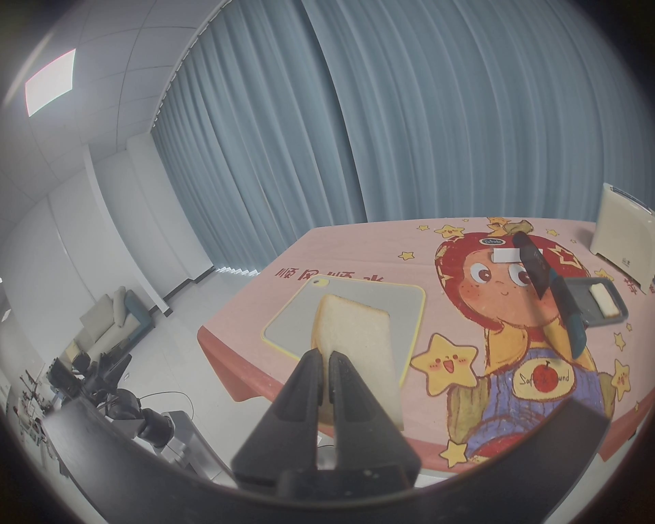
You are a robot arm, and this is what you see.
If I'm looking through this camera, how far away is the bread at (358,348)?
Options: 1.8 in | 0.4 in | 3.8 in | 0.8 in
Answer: 3.8 in
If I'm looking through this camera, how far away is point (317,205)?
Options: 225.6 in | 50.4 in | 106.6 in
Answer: 50.4 in
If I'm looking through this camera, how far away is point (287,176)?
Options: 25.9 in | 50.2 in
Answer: 50.2 in
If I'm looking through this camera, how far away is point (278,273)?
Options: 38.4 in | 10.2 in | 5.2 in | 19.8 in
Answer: 19.8 in
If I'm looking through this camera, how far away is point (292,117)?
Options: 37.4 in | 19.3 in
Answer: 37.4 in
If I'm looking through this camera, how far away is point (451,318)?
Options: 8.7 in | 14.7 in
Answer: 8.7 in
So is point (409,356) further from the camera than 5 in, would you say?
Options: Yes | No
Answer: Yes
